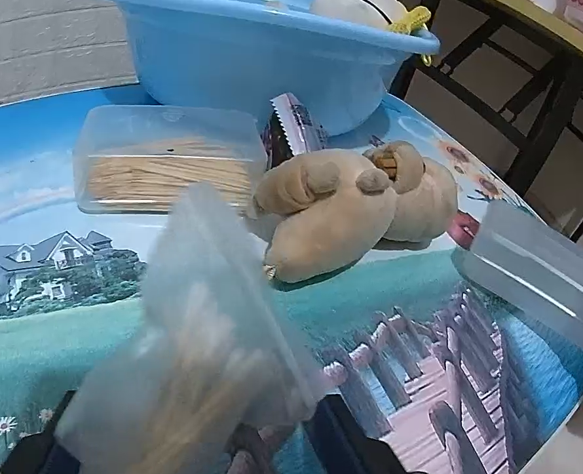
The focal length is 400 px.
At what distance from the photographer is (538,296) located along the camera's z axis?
18.8 cm

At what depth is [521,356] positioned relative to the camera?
0.18 meters

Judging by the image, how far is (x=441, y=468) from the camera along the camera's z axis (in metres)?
0.12

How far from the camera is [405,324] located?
0.17 meters

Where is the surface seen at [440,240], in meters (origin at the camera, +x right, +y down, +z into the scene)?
(0.090, 0.000, 0.231)

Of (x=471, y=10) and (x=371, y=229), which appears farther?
(x=471, y=10)

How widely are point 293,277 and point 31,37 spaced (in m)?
0.70

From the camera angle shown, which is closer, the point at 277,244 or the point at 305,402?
the point at 305,402

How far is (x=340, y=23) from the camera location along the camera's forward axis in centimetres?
17.8

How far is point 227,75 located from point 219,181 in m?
0.07

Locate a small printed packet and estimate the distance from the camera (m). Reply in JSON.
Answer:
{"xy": [295, 127], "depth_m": 0.208}

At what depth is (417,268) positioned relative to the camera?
20.4 centimetres

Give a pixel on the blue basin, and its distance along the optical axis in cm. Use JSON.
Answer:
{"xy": [252, 46], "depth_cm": 19.4}

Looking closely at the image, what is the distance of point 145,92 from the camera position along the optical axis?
0.29m

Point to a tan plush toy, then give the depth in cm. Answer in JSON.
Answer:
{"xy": [350, 202], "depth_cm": 15.8}

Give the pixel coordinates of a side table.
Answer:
(520, 6)

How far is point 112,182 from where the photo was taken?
0.17 m

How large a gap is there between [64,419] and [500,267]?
0.20m

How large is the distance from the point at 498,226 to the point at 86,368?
0.21 meters

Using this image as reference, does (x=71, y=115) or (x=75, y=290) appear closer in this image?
(x=75, y=290)

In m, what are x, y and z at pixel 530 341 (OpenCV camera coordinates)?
(0.136, 0.050, 0.189)
